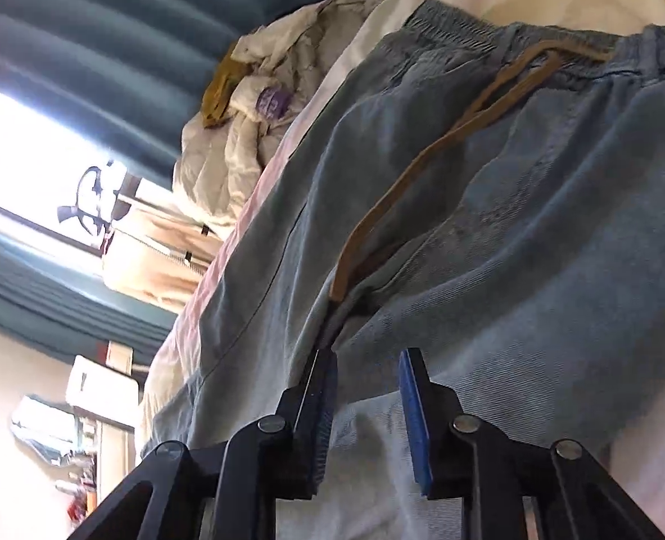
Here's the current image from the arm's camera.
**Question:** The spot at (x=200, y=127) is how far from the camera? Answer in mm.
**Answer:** Roughly 1157 millimetres.

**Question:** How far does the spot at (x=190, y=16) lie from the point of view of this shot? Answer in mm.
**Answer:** 1004 millimetres from the camera.

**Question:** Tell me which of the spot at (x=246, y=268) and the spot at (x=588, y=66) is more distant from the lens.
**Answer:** It would be the spot at (x=246, y=268).

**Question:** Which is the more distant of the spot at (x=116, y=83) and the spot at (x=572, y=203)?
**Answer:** The spot at (x=116, y=83).

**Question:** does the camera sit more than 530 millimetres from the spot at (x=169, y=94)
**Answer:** yes

